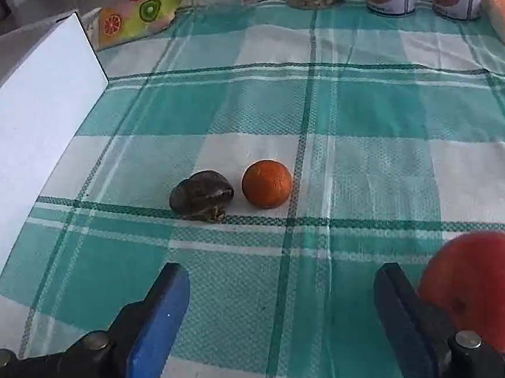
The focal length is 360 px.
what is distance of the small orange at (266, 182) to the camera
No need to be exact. about 22 centimetres
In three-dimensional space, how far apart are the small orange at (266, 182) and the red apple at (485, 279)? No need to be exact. about 14 centimetres
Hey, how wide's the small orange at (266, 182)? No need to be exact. about 3 centimetres
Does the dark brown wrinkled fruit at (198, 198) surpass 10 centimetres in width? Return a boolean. false
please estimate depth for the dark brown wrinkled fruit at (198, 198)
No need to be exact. about 21 centimetres
